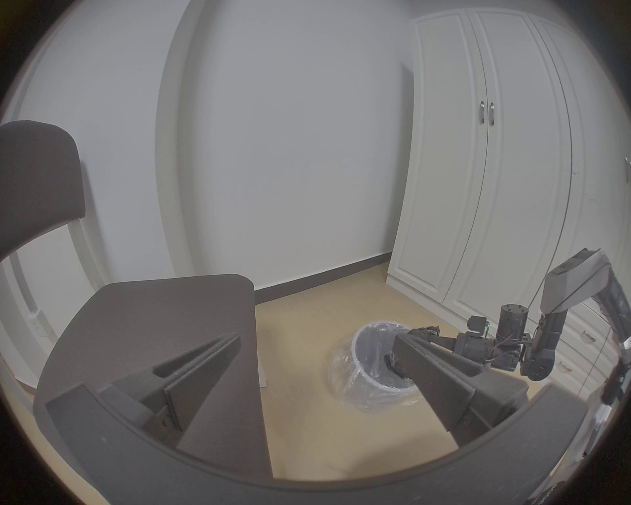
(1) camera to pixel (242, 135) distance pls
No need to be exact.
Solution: I'd estimate 0.53 m.
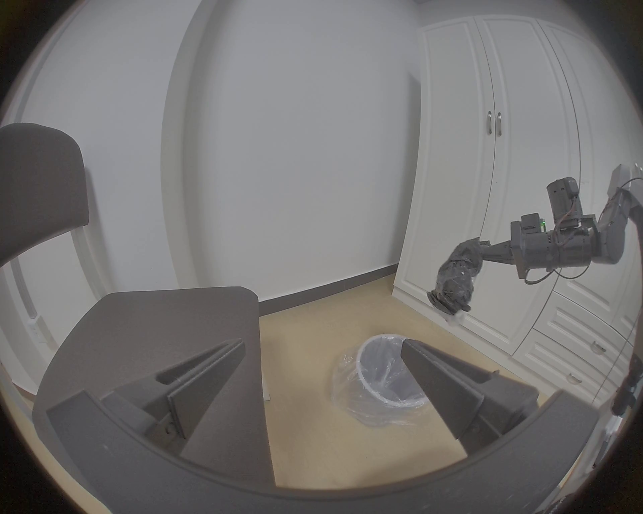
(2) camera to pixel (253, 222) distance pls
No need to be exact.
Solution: I'd estimate 0.68 m.
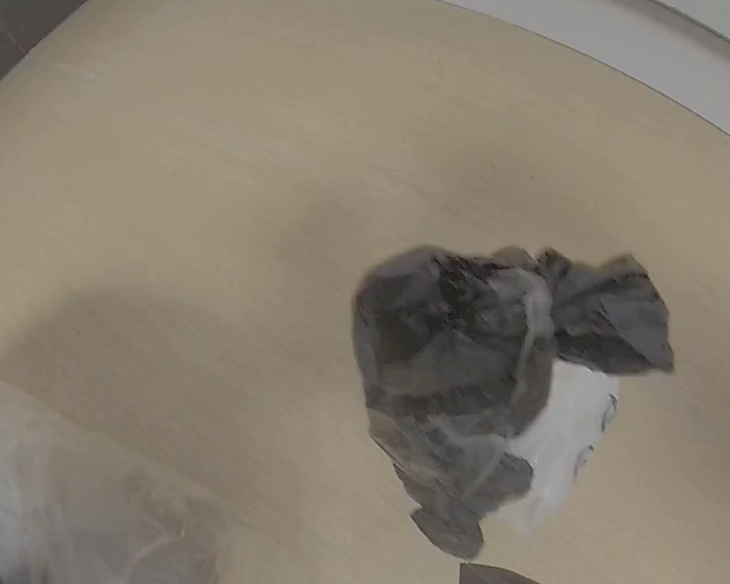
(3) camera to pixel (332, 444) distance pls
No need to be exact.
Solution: I'd estimate 0.26 m.
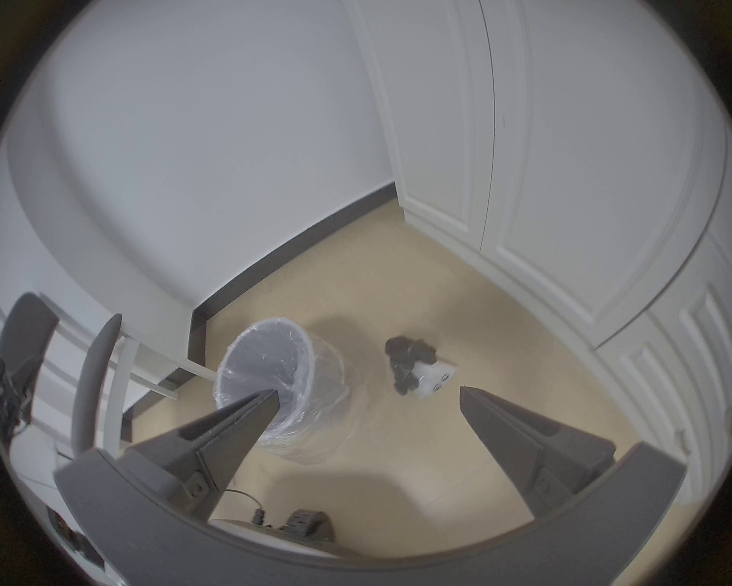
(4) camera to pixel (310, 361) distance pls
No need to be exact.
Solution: I'd estimate 0.30 m.
